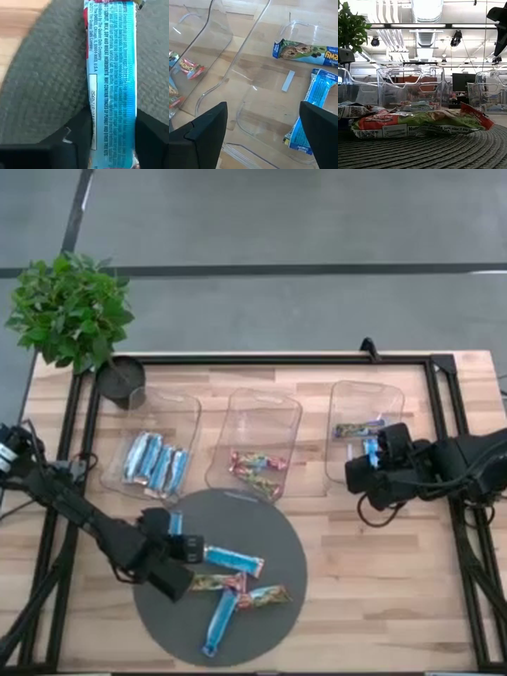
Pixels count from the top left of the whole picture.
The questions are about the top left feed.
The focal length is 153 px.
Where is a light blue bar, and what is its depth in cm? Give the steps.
Position in the image: (111, 70)
Endpoints: (88, 84), (136, 84)
Apparent size = 136 - 88 = 48 px
Physical size ≈ 2.8 cm
Distance = focal length * physical size / apparent size = 153 * 2.8 / 48 = 8.9 cm
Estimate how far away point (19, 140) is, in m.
0.105
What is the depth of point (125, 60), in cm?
8.8
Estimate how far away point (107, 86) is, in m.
0.088
